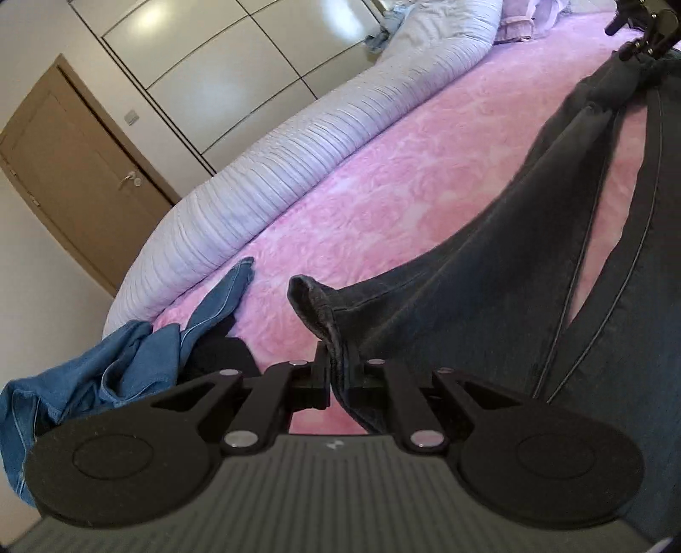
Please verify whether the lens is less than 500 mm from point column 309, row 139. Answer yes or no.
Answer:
No
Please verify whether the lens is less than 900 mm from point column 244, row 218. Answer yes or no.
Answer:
Yes
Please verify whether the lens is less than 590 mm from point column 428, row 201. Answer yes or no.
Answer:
Yes
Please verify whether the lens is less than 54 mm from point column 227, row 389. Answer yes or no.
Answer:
No
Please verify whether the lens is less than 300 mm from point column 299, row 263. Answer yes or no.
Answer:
No
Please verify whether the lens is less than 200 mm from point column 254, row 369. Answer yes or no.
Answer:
No
